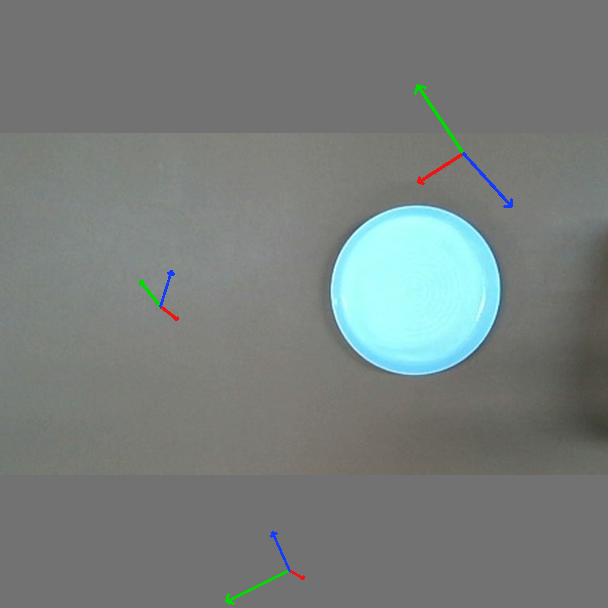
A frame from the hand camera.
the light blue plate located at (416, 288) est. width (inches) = 8
